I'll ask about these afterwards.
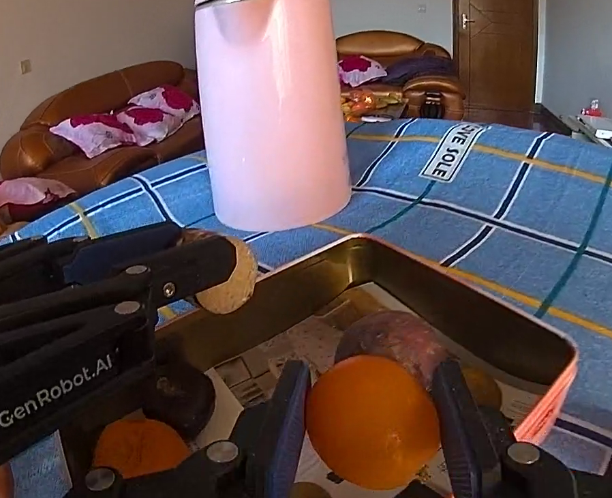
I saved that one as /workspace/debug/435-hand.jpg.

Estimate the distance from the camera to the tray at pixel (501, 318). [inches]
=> 7.2 inches or so.
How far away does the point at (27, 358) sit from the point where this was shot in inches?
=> About 2.9 inches.
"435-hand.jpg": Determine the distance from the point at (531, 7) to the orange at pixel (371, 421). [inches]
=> Around 181.1 inches, point to point.
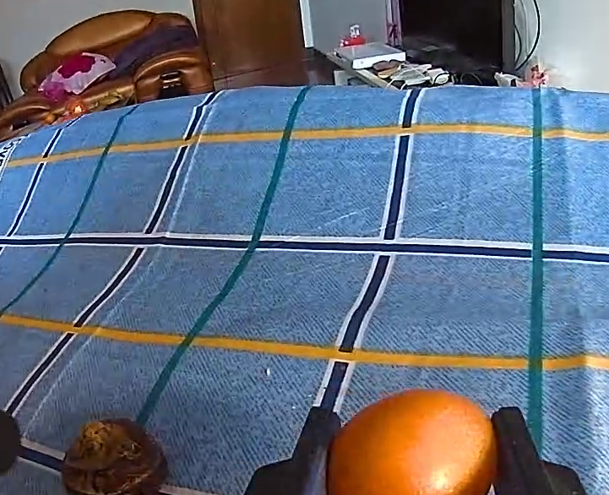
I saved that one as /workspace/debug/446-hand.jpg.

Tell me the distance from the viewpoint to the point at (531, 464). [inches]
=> Looks like 3.2 inches.
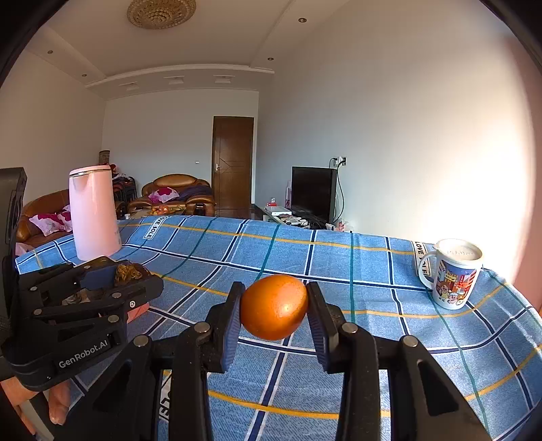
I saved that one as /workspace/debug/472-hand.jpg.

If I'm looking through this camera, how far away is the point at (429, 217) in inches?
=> 36.6 inches.
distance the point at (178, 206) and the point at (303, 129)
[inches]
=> Estimated: 80.3 inches.
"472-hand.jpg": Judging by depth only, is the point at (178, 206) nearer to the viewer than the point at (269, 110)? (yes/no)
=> Yes
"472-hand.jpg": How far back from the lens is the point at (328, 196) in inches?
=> 62.7 inches or so.
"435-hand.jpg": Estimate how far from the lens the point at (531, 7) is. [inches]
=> It's about 128.7 inches away.
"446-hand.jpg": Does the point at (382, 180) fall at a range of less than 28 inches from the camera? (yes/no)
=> Yes
